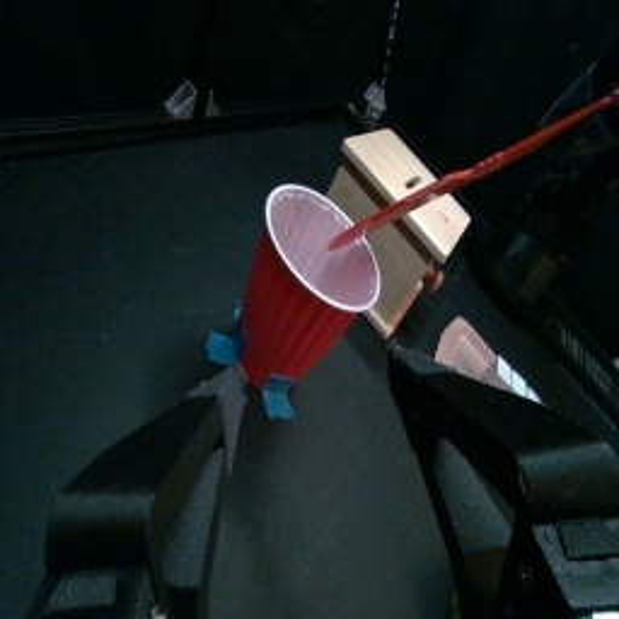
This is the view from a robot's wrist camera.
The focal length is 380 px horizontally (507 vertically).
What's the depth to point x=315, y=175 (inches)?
23.9 inches.
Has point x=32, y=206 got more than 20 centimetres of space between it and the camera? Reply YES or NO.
YES.
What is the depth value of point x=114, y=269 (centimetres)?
32.5 centimetres.
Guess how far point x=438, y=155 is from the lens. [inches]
37.5 inches.
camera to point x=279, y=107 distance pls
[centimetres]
61.9 centimetres.
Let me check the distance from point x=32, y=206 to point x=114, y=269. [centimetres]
7.7 centimetres.
